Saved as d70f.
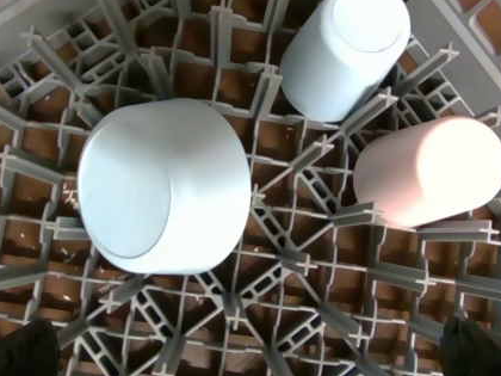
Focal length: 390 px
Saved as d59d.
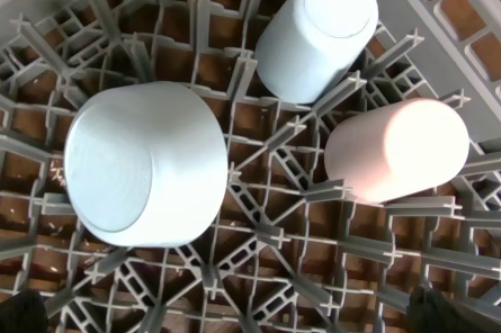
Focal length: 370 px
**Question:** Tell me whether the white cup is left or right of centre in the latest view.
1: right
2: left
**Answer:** 2: left

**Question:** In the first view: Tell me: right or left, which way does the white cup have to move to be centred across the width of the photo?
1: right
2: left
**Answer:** 2: left

